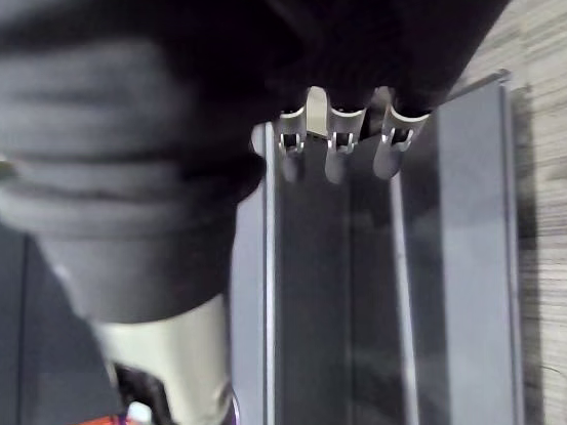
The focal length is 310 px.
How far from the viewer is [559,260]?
1.694 feet

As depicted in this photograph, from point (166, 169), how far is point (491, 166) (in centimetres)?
58.5

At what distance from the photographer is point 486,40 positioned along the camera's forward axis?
26.22 inches

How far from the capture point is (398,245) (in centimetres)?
62.7

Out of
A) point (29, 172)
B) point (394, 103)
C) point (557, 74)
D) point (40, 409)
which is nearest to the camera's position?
point (29, 172)

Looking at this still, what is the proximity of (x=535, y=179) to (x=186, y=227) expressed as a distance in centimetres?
69.7

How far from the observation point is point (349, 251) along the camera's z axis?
72.7 centimetres

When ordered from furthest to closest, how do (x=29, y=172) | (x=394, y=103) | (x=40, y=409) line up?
(x=40, y=409), (x=394, y=103), (x=29, y=172)

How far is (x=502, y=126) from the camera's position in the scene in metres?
0.506

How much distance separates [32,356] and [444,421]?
25.93 inches

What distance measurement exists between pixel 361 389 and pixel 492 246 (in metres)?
0.399

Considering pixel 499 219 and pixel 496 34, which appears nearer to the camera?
pixel 499 219

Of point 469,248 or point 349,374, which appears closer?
point 469,248

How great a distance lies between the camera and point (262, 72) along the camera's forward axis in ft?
0.182

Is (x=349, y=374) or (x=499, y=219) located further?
(x=349, y=374)

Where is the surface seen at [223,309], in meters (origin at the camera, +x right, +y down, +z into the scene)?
(-0.015, 0.025, 0.077)

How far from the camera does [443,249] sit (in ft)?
1.816

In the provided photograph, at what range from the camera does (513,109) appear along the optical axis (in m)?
0.610

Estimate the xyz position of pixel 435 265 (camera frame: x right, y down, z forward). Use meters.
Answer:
(0.279, 0.099, 0.561)

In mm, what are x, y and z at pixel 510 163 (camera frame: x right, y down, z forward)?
(362, -78, 498)

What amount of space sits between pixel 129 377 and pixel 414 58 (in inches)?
3.87

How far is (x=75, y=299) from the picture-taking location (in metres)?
0.066

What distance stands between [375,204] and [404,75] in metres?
0.643
